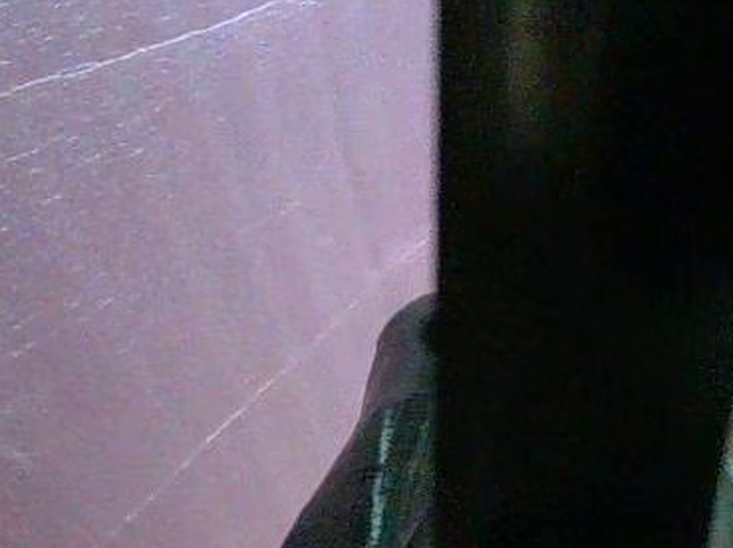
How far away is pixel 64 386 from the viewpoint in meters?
0.348

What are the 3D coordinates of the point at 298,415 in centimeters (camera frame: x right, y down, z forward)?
(-3.7, 7.9, 45.8)

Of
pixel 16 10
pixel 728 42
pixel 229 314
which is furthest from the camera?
pixel 229 314

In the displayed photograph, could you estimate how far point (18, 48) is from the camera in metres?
0.323

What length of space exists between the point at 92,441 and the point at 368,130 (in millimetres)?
232

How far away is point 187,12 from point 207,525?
0.800ft

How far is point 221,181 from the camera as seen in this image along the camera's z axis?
0.403m

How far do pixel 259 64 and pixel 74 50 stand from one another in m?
0.098

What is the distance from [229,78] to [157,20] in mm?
44

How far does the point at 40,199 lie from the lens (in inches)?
13.16

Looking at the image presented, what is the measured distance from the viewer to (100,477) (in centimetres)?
36.5

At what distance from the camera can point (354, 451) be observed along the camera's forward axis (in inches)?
2.84

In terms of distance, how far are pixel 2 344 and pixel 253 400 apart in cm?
13.5

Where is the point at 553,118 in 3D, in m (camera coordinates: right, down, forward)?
(0.012, -0.010, 0.052)

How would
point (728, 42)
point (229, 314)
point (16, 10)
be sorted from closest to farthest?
1. point (728, 42)
2. point (16, 10)
3. point (229, 314)

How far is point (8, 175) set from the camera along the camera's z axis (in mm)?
324

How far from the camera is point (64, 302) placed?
345mm

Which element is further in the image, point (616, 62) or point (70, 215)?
point (70, 215)

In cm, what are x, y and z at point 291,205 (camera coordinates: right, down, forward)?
(-3.9, -3.6, 44.1)

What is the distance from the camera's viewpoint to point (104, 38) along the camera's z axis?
35.0cm

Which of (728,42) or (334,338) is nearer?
(728,42)

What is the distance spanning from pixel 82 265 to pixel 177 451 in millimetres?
102

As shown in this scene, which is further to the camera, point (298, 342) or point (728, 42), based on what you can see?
point (298, 342)
